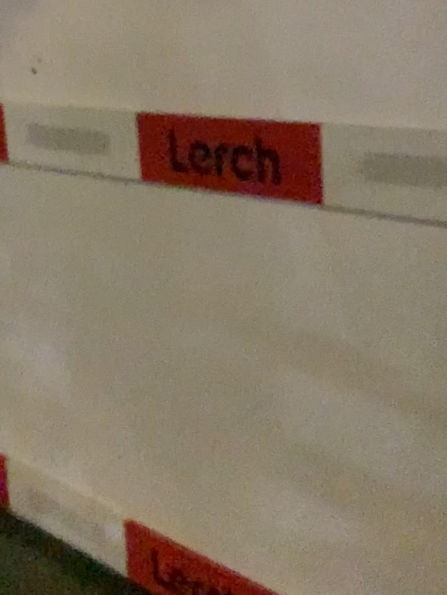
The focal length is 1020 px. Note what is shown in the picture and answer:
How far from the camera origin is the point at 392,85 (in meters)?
1.68

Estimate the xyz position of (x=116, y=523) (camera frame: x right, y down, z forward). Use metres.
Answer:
(-0.26, 0.54, 2.56)

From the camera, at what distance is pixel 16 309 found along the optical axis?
2.69m

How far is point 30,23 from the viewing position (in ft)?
7.66

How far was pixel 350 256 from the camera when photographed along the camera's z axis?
184 centimetres

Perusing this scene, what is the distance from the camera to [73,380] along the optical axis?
257cm

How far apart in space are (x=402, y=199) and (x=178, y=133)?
55 centimetres

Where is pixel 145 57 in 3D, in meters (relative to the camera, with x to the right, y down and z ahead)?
(-0.16, -0.50, 2.09)

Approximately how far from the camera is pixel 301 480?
2071 millimetres

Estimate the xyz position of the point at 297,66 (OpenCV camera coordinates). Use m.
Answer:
(0.13, -0.41, 1.81)

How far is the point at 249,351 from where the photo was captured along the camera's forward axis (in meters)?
2.09

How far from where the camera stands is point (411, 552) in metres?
1.91

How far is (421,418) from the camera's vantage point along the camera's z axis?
182 cm
